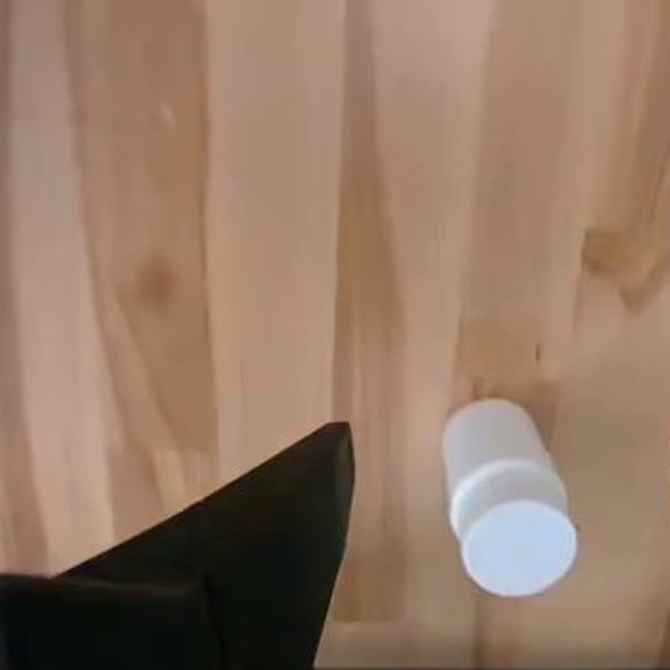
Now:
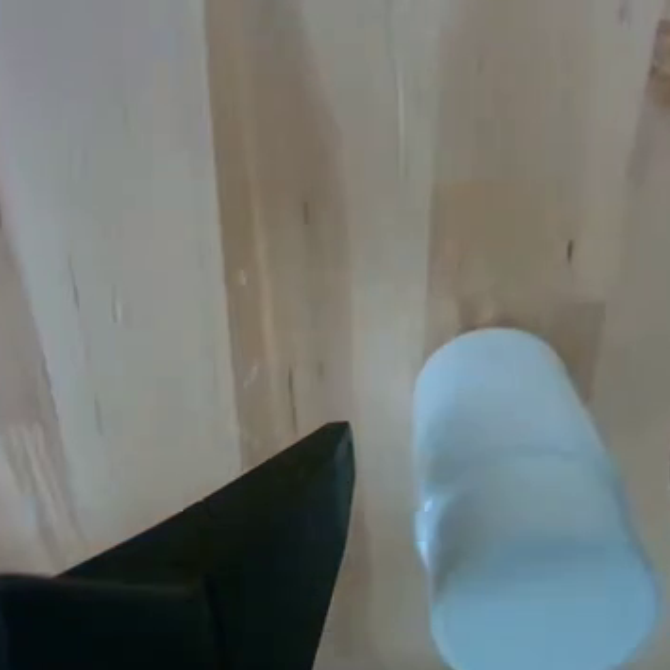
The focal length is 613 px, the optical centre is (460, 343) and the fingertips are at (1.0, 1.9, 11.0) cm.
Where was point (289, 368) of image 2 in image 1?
[366, 420]
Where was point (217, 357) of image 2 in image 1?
[323, 411]
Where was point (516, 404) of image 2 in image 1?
[507, 444]
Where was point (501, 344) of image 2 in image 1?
[495, 408]
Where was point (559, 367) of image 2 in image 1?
[532, 423]
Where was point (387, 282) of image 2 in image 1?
[428, 368]
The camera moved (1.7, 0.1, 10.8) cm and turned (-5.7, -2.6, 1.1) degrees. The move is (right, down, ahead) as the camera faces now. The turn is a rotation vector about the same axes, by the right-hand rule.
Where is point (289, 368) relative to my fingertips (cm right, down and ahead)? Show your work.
Match in image 1: (366, 420)
Lens distortion: small
Corrected for the turn = (366, 420) rotated by (5.7, 2.6, -1.1) degrees = (396, 360)
Parallax in x = 396 - 289 = 107 px
Pixels from centre = 396 - 460 = -64 px
Depth = (focal length * move right - pixels from centre * move ahead) / parallax = (613 * 1.7 - (-64) * 10.8) / 107 = (1042.1 - (-691.2)) / 107 = 1733.3 / 107 = 16.2 cm
Right of the camera = (x - centre x) * depth / focal length = (289 - 460) * 16.2 / 613 = -4.5 cm
Down from the camera = (y - centre y) * depth / focal length = (368 - 343) * 16.2 / 613 = 0.7 cm
Offset = (right, down, depth) - fingertips = (-4.5, 0.7, 16.2) - (1.0, 1.9, 11.0) = (-5.5, -1.2, 5.2) cm
Between the fingers? no
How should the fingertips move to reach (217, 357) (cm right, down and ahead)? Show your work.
Match in image 1: (323, 411)
Lens distortion: small
Corrected for the turn = (323, 411) rotated by (5.7, 2.6, -1.1) degrees = (353, 352)
Parallax in x = 353 - 217 = 136 px
Pixels from centre = 353 - 460 = -107 px
Depth = (focal length * move right - pixels from centre * move ahead) / parallax = (613 * 1.7 - (-107) * 10.8) / 136 = (1042.1 - (-1155.6)) / 136 = 2197.7 / 136 = 16.2 cm
Right of the camera = (x - centre x) * depth / focal length = (217 - 460) * 16.2 / 613 = -6.4 cm
Down from the camera = (y - centre y) * depth / focal length = (357 - 343) * 16.2 / 613 = 0.4 cm
Offset = (right, down, depth) - fingertips = (-6.4, 0.4, 16.2) - (1.0, 1.9, 11.0) = (-7.4, -1.5, 5.2) cm
Between the fingers? no
